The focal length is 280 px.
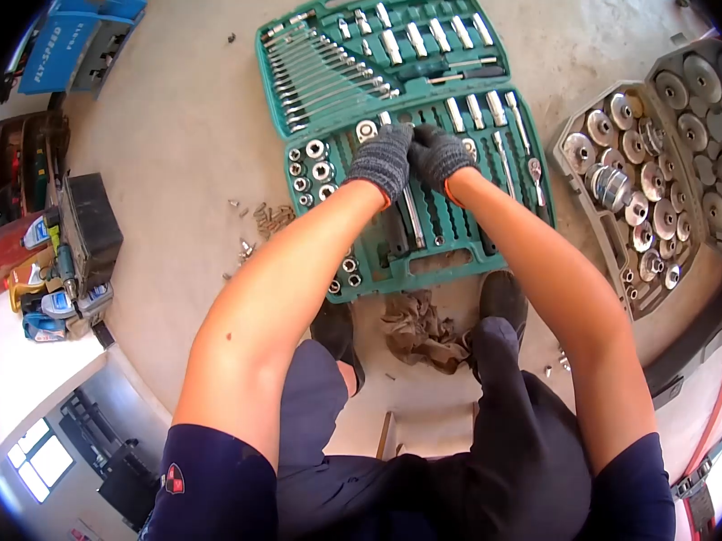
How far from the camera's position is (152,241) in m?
0.727

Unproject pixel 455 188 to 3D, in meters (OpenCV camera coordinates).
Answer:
(0.116, -0.102, 0.319)

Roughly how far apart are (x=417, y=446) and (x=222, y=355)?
30.02 inches

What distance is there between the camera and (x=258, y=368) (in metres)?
0.190

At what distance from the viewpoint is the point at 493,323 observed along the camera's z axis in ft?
1.345

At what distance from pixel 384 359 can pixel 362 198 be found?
440 mm

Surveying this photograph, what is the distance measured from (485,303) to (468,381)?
23.7cm

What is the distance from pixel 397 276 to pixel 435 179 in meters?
0.212

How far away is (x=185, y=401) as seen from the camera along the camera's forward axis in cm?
14.9

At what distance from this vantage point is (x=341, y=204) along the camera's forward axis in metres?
0.302

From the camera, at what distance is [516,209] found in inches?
10.48

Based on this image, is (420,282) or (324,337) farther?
(324,337)

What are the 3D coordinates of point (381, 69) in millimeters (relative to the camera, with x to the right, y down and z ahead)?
(33, -377, 418)

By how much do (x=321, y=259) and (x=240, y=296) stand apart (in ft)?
0.299

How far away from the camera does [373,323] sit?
0.608m

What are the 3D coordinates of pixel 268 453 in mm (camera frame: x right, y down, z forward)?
(-67, 128, 156)

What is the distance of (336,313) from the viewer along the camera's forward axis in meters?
0.570

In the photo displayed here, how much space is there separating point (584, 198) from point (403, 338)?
0.464 meters

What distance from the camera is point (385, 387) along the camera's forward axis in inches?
25.88
